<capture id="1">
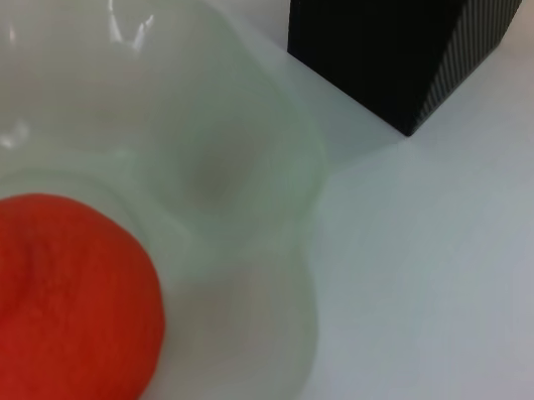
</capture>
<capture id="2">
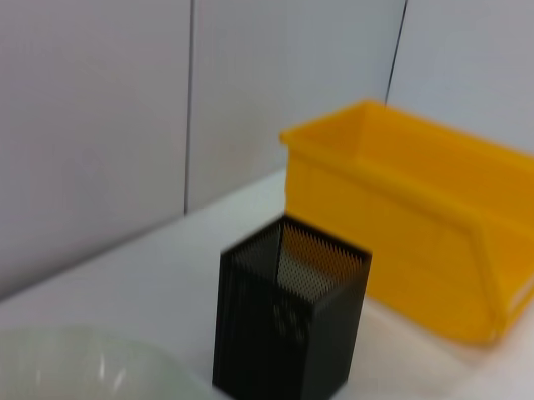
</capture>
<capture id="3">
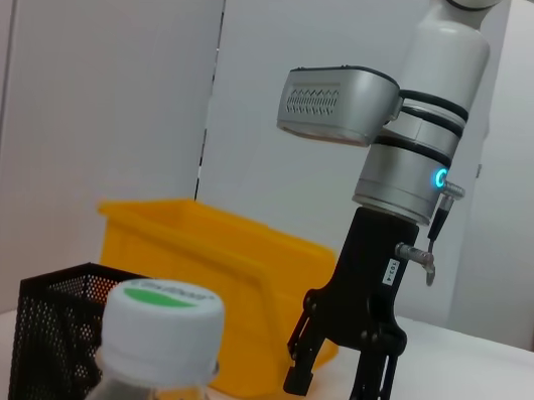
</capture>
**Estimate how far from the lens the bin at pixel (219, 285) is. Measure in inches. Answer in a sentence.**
The camera is separated from the bin at pixel (219, 285) by 20.1 in.

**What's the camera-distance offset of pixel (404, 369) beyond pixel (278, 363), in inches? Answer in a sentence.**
The camera's distance to pixel (404, 369) is greater than its distance to pixel (278, 363) by 6.3 in.

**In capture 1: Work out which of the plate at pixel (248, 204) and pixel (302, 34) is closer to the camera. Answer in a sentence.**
Depth-wise, of the plate at pixel (248, 204) and pixel (302, 34), the nearer is the plate at pixel (248, 204).

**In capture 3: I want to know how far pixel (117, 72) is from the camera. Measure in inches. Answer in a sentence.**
The distance from the camera to pixel (117, 72) is 29.2 in.

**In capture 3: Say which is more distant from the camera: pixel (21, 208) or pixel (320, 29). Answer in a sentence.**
Ranking pixel (21, 208) and pixel (320, 29) by depth, the farther comes out as pixel (320, 29).

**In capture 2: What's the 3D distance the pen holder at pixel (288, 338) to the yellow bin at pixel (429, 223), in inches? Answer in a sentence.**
distance from the pen holder at pixel (288, 338) to the yellow bin at pixel (429, 223) is roughly 6.3 in

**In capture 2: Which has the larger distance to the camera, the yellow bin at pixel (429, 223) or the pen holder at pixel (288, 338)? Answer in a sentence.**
Between the yellow bin at pixel (429, 223) and the pen holder at pixel (288, 338), the more distant from the lens is the yellow bin.

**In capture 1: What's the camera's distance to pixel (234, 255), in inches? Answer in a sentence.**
The z-distance from the camera to pixel (234, 255) is 8.9 in.

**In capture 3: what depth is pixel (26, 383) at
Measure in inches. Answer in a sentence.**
Pixel (26, 383) has a depth from the camera of 15.1 in.

